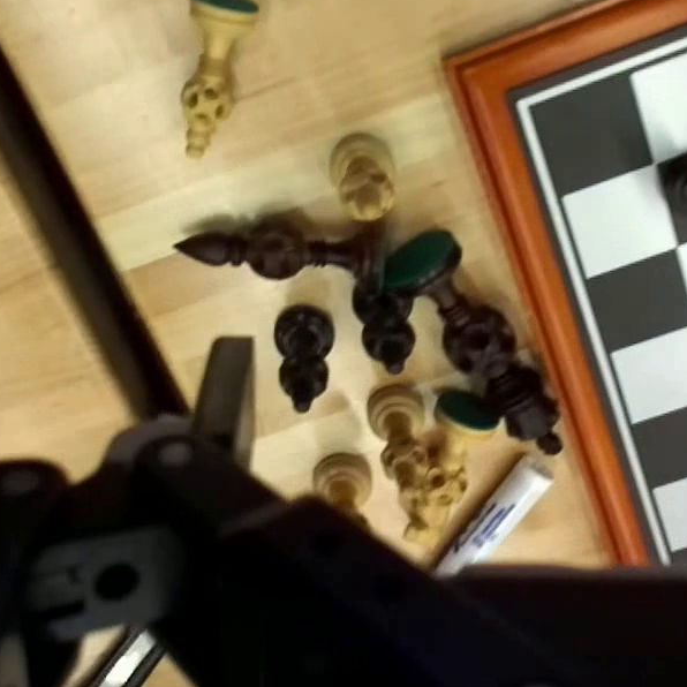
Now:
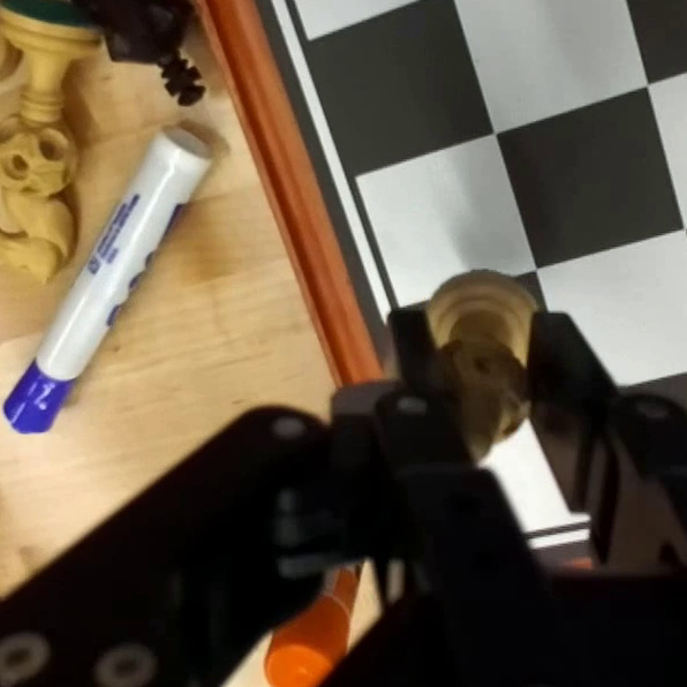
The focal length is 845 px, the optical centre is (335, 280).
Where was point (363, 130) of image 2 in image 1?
[660, 463]
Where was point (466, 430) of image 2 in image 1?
on the gripper
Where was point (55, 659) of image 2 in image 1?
on the gripper
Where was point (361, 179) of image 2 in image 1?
[655, 487]
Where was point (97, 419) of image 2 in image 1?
hidden
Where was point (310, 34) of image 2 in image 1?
[635, 417]
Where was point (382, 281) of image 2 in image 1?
[661, 538]
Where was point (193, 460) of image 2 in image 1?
on the gripper
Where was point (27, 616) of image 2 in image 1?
on the gripper
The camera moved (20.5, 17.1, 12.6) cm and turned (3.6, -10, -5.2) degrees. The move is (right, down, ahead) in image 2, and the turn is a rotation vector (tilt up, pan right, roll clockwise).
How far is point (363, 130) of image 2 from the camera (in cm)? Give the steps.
In image 1: (660, 463)
Lens distortion: small
Corrected for the turn = (660, 463) rotated by (-3.6, 10, 5.2) degrees = (828, 578)
Shift in x = 828 − 363 = 465 px
Pixels from centre = 828 − 335 = 493 px
Depth = (focal length × move right − pixels from centre × move ahead) ÷ shift = (845 × 20.5 − 493 × 12.6) ÷ 465 = (17322.5 − 6211.8) ÷ 465 = 11110.7 ÷ 465 = 23.9 cm
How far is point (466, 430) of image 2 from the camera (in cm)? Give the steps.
In image 1: it moves with the camera, so can't triangulate
Depth by eye ≈ 15.0 cm
